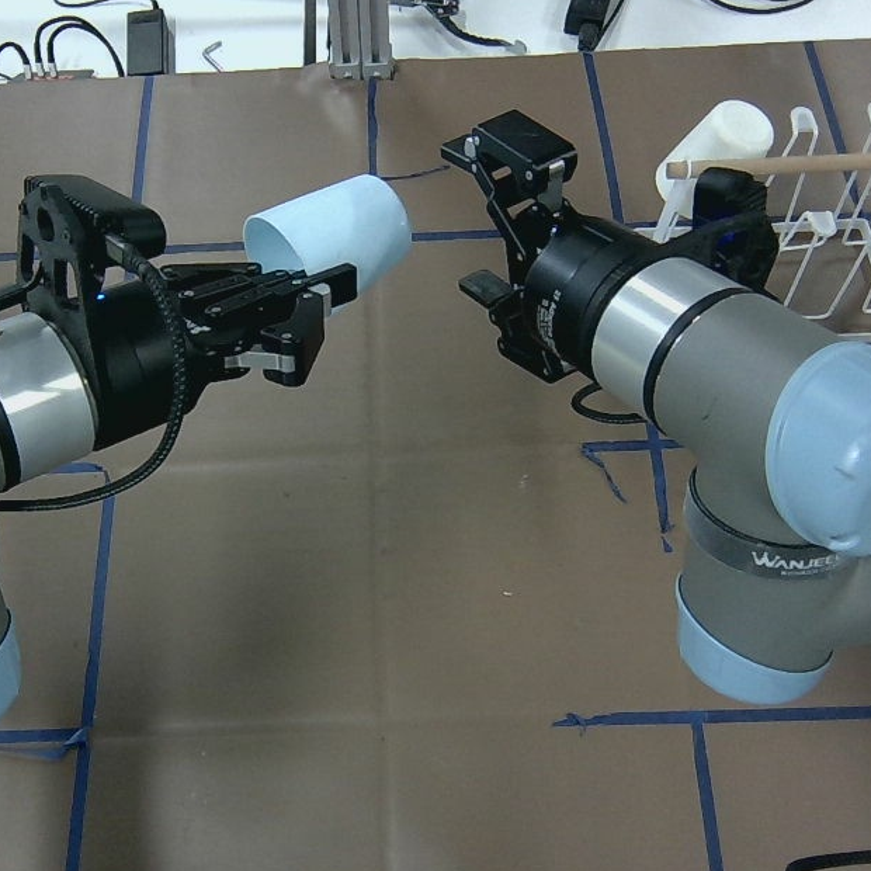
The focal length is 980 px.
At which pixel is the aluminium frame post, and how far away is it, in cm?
(360, 48), 102.9 cm
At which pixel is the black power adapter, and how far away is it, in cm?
(151, 34), 121.6 cm
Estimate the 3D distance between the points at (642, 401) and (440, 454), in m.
0.437
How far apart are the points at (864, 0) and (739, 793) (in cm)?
97.3
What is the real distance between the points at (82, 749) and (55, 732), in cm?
2.7
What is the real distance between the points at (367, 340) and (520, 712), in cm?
37.1
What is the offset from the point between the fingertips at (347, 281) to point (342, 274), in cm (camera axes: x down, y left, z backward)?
-0.1, 0.3, 1.4
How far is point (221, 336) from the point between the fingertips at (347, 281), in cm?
11.2
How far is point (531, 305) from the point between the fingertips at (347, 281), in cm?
12.3
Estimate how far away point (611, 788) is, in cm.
75.9
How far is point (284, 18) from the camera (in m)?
1.227
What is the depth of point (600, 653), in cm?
80.1
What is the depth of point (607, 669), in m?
0.798
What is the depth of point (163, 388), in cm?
47.8
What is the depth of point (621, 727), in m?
0.775
